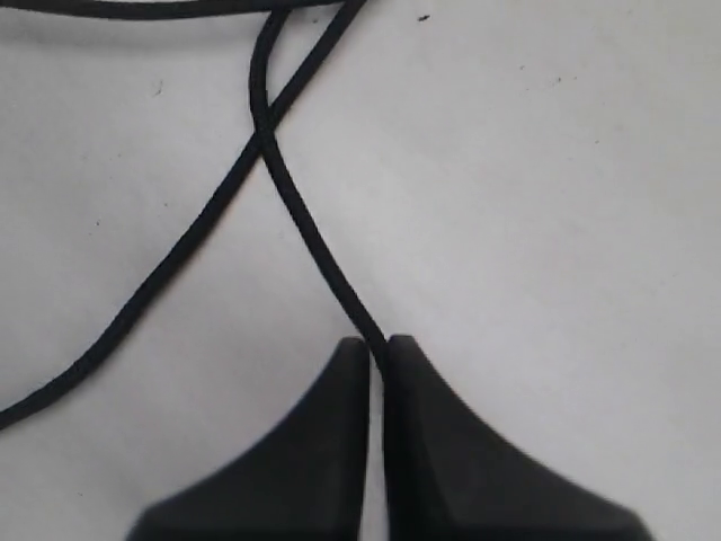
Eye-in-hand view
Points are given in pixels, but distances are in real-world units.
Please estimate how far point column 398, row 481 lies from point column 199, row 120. 17.5 centimetres
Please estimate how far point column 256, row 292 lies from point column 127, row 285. 4.8 centimetres
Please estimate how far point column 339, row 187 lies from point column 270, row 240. 3.5 centimetres
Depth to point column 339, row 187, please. 22.4 centimetres
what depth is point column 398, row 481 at 9.1 centimetres
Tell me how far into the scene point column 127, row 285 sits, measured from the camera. 21.2 centimetres
